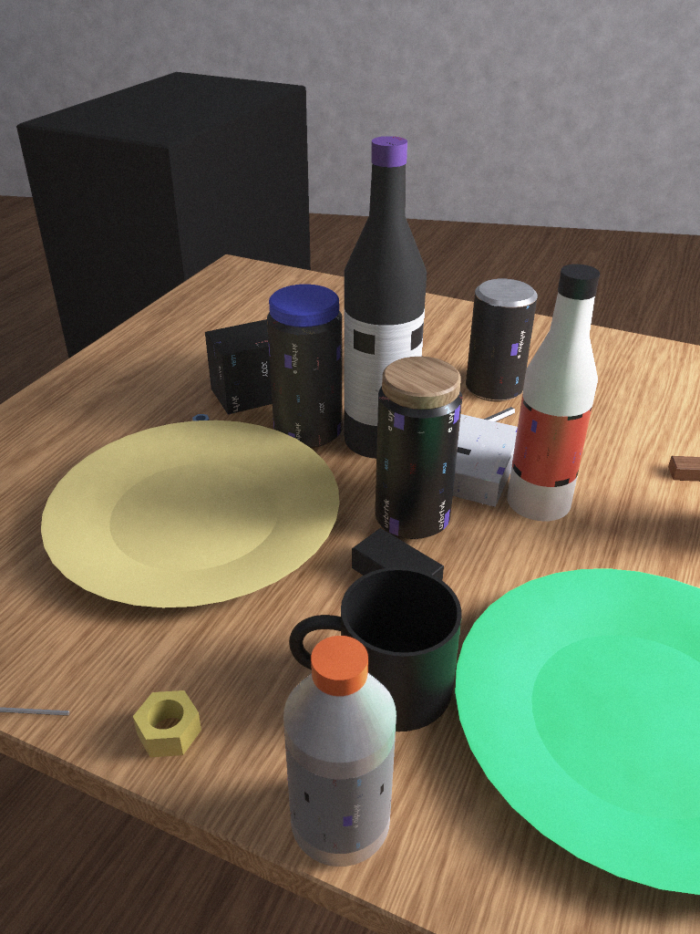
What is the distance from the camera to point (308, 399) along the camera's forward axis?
809mm

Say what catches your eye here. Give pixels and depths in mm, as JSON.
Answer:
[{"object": "can", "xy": [500, 338], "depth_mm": 874}, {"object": "nut", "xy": [170, 736], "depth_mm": 548}]

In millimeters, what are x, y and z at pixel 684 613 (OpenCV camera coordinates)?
(264, 115, 648)

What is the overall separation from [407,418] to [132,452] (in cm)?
31.1

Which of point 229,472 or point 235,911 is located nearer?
point 229,472

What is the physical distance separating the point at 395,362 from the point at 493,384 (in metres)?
0.254

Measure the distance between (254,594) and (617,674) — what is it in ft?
0.955

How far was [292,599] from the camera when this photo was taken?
0.677 meters

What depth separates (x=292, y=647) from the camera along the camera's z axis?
579 mm

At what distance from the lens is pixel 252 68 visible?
3451mm

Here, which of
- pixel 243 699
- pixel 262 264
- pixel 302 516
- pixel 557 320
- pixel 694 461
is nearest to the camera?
pixel 243 699

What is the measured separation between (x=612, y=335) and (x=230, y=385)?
503 mm

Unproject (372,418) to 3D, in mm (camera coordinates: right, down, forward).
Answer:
(22, -48, 808)

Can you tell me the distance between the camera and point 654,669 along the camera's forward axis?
2.019ft

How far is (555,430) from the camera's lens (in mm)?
699

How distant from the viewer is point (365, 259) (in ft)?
2.381

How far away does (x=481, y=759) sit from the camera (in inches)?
20.99
